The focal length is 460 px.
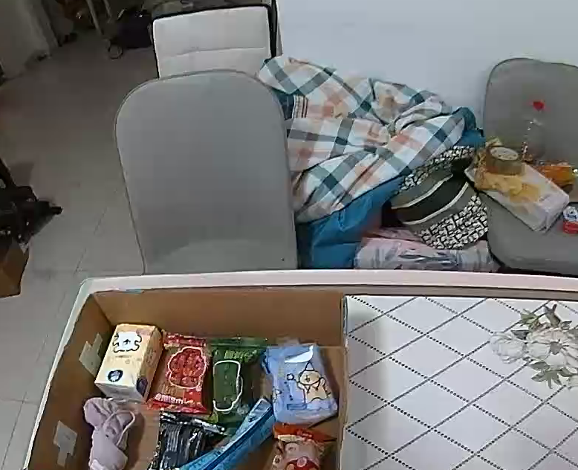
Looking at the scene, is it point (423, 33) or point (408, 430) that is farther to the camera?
point (423, 33)

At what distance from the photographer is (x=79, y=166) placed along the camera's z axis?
228.4 cm

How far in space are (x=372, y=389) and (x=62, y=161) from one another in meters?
2.39

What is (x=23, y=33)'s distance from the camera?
12.063 ft

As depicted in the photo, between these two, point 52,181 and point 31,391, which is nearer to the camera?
point 31,391

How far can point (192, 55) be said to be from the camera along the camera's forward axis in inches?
54.17

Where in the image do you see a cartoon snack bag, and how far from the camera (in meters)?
[296,462], 0.423 meters

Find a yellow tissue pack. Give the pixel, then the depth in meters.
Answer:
(131,352), 0.535 meters

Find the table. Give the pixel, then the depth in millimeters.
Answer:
[443, 439], 468 millimeters

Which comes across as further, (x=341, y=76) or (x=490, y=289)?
(x=341, y=76)

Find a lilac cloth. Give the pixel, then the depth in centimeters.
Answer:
[108,435], 46.1 centimeters

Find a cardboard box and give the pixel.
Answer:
(63, 378)

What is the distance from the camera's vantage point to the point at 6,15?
3490 mm

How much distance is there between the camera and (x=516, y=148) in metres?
1.16

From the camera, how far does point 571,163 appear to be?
114.2cm

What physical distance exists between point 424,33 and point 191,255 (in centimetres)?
83.6

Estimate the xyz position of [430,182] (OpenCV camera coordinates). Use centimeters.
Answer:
(34.4, -14.0, 109.7)

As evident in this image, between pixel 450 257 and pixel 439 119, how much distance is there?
358 millimetres

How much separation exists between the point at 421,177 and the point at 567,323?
59.0 centimetres

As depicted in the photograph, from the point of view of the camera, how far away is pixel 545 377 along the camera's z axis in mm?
507

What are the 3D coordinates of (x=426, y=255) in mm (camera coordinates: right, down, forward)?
(351, 43, 1149)

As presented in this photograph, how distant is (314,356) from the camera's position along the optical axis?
514mm

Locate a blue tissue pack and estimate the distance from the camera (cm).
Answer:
[299,382], 48.8 cm
